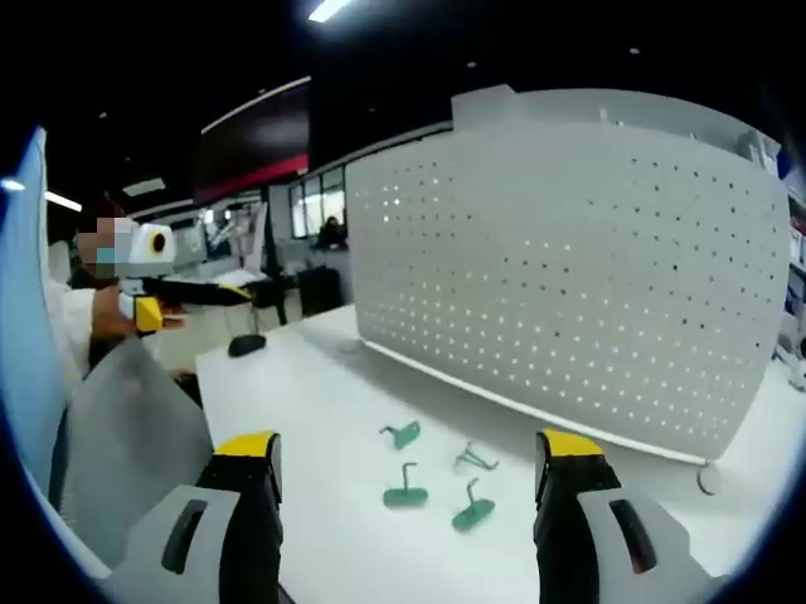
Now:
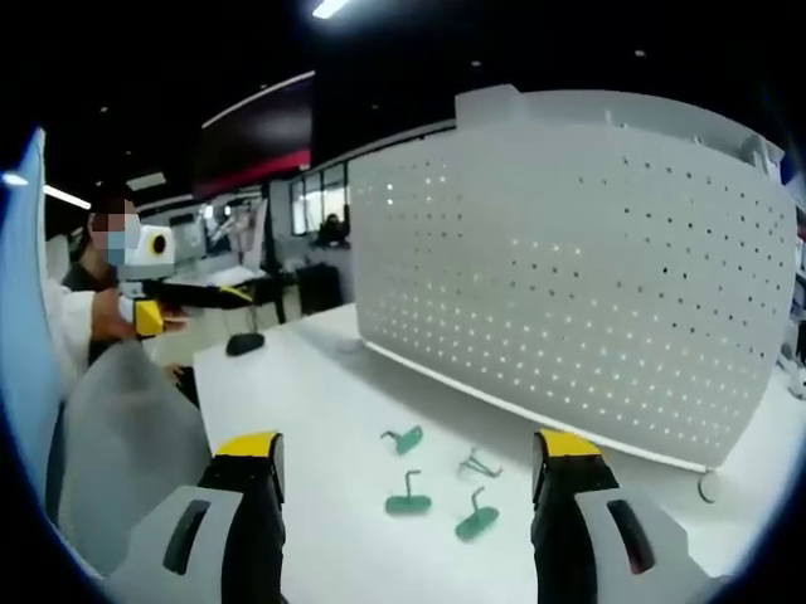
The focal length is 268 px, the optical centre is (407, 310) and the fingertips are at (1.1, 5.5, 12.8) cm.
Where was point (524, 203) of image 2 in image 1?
[516, 202]
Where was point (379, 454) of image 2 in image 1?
[378, 450]
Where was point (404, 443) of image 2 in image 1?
[402, 438]
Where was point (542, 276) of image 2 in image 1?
[532, 272]
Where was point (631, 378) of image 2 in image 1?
[625, 370]
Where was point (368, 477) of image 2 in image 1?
[366, 472]
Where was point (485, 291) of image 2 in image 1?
[478, 288]
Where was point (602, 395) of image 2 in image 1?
[597, 388]
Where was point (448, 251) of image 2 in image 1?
[443, 250]
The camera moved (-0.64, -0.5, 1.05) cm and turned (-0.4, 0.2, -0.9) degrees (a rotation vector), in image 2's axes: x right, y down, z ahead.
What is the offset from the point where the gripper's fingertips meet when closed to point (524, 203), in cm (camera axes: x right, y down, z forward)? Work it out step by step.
Match in image 1: (516, 202)
Lens distortion: too large to triangulate
Depth: about 26.2 cm
Right of the camera: about 13.1 cm
Down from the camera: about -12.1 cm
Offset = (right, down, depth) - fingertips = (13.1, -12.1, 26.2) - (1.1, 5.5, 12.8) = (12.0, -17.6, 13.4) cm
Between the fingers? no
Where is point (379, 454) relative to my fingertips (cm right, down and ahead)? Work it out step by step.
Match in image 1: (378, 450)
Lens distortion: too large to triangulate
Depth: about 28.2 cm
Right of the camera: about -3.3 cm
Down from the camera: about 17.0 cm
Offset = (right, down, depth) - fingertips = (-3.3, 17.0, 28.2) - (1.1, 5.5, 12.8) = (-4.4, 11.5, 15.4) cm
Between the fingers? no
